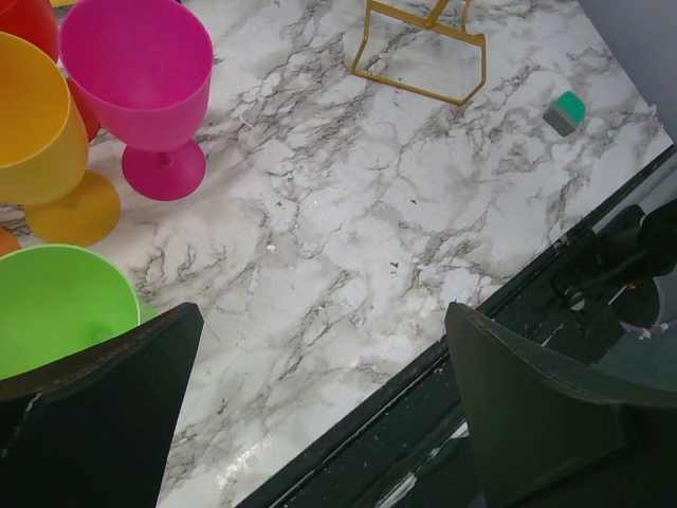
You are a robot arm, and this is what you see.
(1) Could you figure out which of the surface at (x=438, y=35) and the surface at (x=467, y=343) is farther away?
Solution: The surface at (x=438, y=35)
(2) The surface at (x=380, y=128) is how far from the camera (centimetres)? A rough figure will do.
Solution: 48 cm
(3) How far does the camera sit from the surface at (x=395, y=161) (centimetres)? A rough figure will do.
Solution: 48 cm
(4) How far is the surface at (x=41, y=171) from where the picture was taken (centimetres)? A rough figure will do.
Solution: 23 cm
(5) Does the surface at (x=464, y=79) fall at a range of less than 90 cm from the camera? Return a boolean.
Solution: True
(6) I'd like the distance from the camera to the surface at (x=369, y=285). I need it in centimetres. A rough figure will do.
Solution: 44 cm
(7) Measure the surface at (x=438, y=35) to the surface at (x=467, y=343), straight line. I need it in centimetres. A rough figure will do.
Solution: 53 cm
